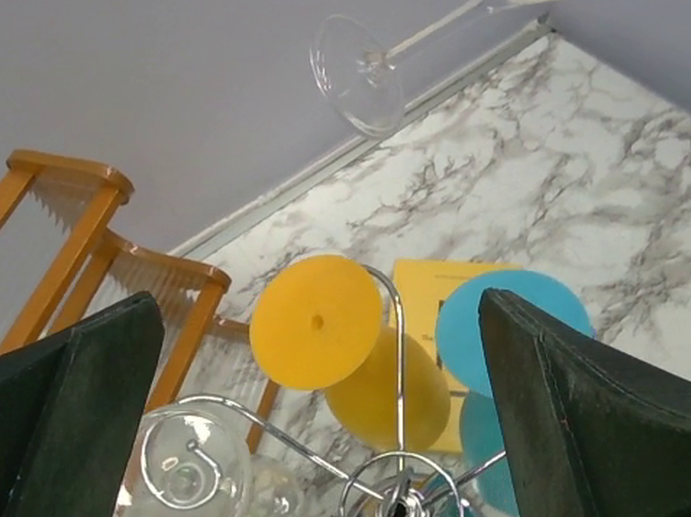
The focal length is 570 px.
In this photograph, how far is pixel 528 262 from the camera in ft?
2.212

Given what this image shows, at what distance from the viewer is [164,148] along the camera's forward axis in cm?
63.4

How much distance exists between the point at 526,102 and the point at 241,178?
418 millimetres

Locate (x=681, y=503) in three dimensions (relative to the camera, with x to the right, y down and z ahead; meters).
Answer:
(0.037, 0.027, 0.063)

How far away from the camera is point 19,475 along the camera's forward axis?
0.280 feet

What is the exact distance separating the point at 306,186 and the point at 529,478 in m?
0.686

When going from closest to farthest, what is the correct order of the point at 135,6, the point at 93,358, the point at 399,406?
1. the point at 93,358
2. the point at 399,406
3. the point at 135,6

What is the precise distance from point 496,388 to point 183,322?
45.3 cm

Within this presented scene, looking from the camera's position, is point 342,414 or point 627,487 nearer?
point 627,487

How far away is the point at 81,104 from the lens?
0.539 metres

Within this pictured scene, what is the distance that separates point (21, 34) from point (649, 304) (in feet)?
2.217

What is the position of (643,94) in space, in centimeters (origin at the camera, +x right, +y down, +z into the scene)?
(42.0, -23.0, 78.3)

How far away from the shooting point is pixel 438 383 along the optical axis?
43.0cm

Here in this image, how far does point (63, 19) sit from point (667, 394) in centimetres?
53.7

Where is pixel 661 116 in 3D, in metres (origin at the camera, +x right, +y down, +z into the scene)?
(0.431, -0.193, 0.759)

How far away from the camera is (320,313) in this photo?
11.96 inches

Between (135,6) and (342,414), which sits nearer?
(342,414)

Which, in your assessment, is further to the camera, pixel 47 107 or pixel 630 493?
pixel 47 107

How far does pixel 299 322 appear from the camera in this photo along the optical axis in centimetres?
30.5

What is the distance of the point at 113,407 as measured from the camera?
4.67 inches

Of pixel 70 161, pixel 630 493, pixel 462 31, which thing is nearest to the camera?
pixel 630 493

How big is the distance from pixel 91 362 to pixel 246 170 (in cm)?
64.8

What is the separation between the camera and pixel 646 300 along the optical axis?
0.633 metres
